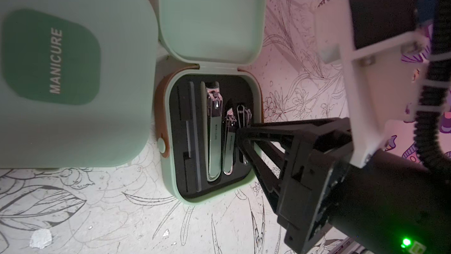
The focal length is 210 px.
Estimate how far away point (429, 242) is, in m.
0.101
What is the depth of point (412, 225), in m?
0.106
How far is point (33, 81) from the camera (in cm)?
10.7
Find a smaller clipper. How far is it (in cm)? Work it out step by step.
Position in the image: (230, 119)
Opposite edges: (227, 174), (232, 107)
Span in the image = sqrt((232 - 227)^2 + (174 - 107)^2) = 67 px
Actual span ≈ 6.2 cm
Distance = focal length * actual span / span in the image = 210 * 6.2 / 67 = 19.4 cm
